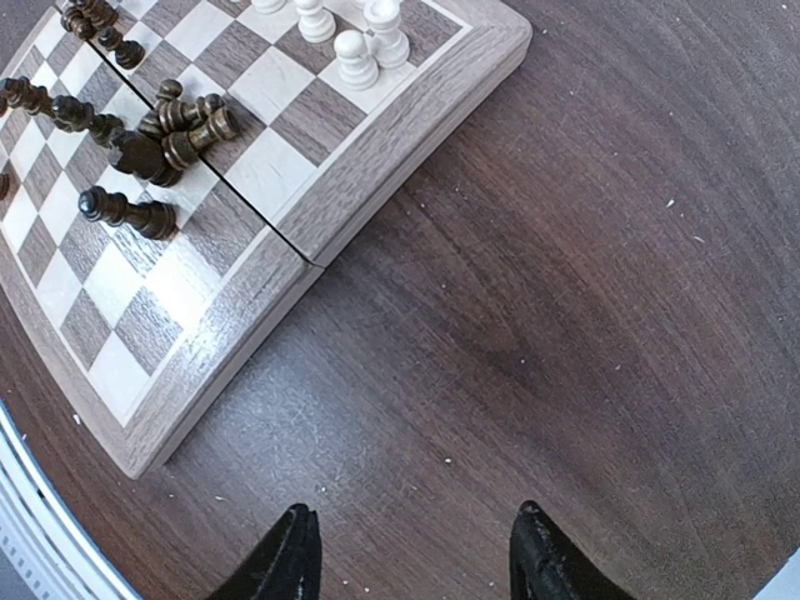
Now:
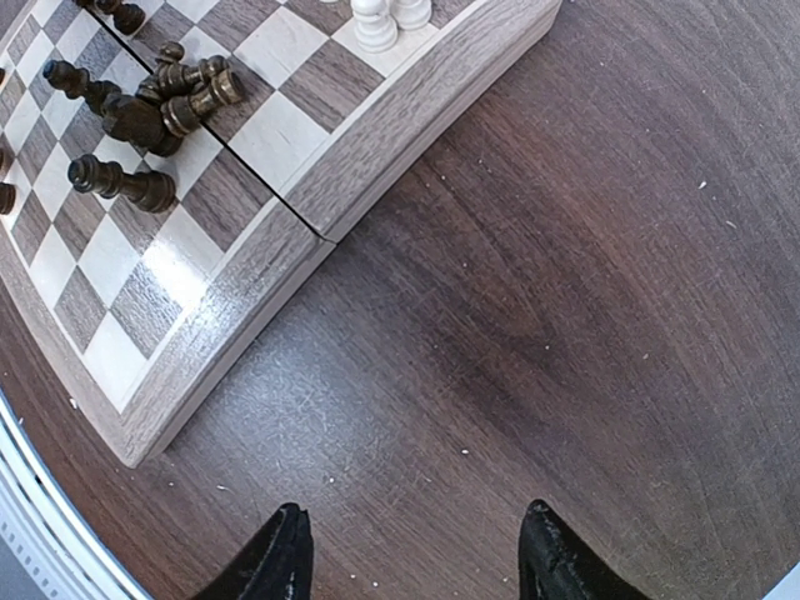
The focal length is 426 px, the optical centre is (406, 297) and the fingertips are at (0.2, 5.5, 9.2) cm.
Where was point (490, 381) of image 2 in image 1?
[470, 394]
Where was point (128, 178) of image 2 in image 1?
[133, 208]
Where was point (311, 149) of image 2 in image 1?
[300, 181]
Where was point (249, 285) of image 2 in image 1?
[244, 307]
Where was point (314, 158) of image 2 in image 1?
[303, 189]
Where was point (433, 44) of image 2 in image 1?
[410, 82]
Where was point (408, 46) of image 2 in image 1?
[387, 84]
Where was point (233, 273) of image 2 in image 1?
[229, 295]
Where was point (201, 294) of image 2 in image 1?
[200, 315]
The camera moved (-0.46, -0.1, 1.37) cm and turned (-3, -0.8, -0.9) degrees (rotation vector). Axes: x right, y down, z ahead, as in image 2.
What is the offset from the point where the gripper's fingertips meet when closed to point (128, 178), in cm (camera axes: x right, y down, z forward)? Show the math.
In image 1: (133, 208)
Lens distortion: too large to triangulate
Estimated depth ≈ 12.4 cm
Right of the camera ≈ -9.8 cm
Down from the camera ≈ -4.2 cm
From the fingertips = (right, down, depth) - fingertips = (-9.8, -4.2, 12.4) - (0.2, 5.5, 9.2) = (-10.0, -9.7, 3.2) cm
Is that point where the fingertips would close? no
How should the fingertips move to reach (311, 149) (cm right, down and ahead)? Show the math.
In image 1: (300, 181)
Lens distortion: small
Corrected for the turn = (300, 181) rotated by (3, 0.8, 0.9) degrees = (307, 155)
Parallax in y = 155 - 149 = 6 px, too small to triangulate
Estimated depth ≈ 14.4 cm
Right of the camera ≈ -3.4 cm
Down from the camera ≈ -5.3 cm
From the fingertips = (right, down, depth) - fingertips = (-3.4, -5.3, 14.4) - (0.2, 5.5, 9.2) = (-3.6, -10.8, 5.2) cm
Is that point where the fingertips would close? no
